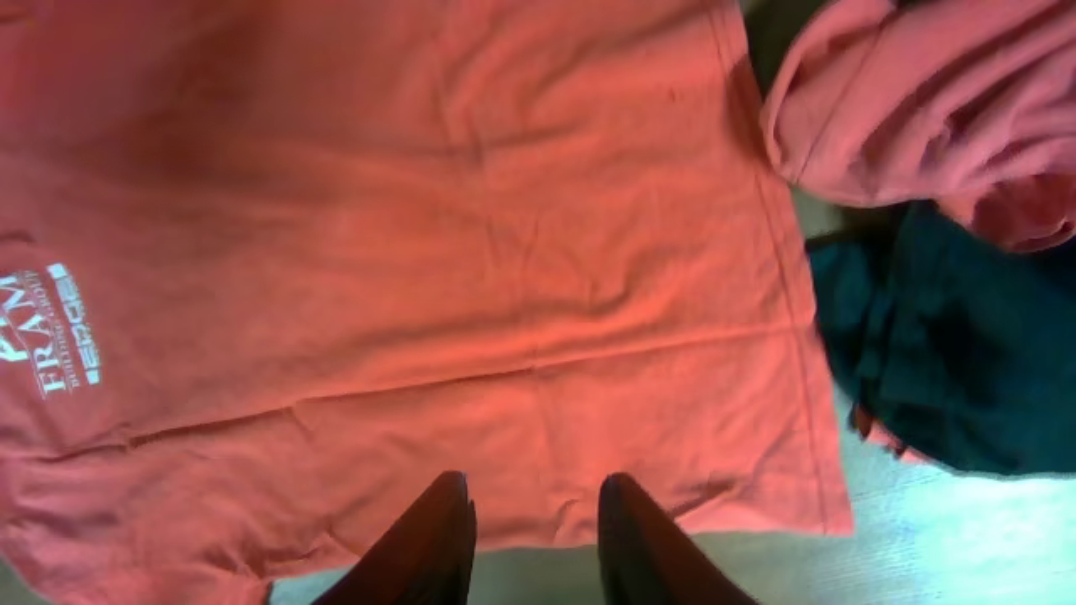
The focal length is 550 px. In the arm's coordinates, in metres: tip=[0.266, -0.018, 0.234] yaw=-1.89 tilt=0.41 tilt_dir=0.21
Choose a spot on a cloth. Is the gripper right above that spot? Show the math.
Cloth: at (947, 311)
Spot straight below the gripper: (621, 329)
Error right in the picture ~ 0.162 m
Error up in the picture ~ 0.018 m
Picture right, in the arm's axes = (cos(yaw), sin(yaw)) = (cos(-1.89), sin(-1.89)) = (-0.314, -0.949)
Picture up, in the arm's axes = (-sin(yaw), cos(yaw)) = (0.949, -0.314)
Move = error right * picture right + error up * picture up = 0.162 * (-0.314, -0.949) + 0.018 * (0.949, -0.314) = (-0.034, -0.159) m
Target = tip + move = (0.266, -0.018) + (-0.034, -0.159) = (0.232, -0.177) m
Length of the move = sqrt((-0.034)**2 + (-0.159)**2) = 0.163 m
Lined up (within 0.02 m)? 0.163 >= 0.02, so no
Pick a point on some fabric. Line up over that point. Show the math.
Fabric: at (400, 242)
Spot straight below the gripper: (621, 329)
Error right in the picture ~ -0.143 m
Error up in the picture ~ 0.051 m
Picture right, in the arm's axes = (cos(yaw), sin(yaw)) = (cos(-1.89), sin(-1.89)) = (-0.314, -0.949)
Picture up, in the arm's axes = (-sin(yaw), cos(yaw)) = (0.949, -0.314)
Move = error right * picture right + error up * picture up = -0.143 * (-0.314, -0.949) + 0.051 * (0.949, -0.314) = (0.093, 0.120) m
Target = tip + move = (0.266, -0.018) + (0.093, 0.120) = (0.359, 0.102) m
Length of the move = sqrt(0.093**2 + 0.120**2) = 0.152 m
Lined up already (within 0.02 m)? 0.152 >= 0.02, so no
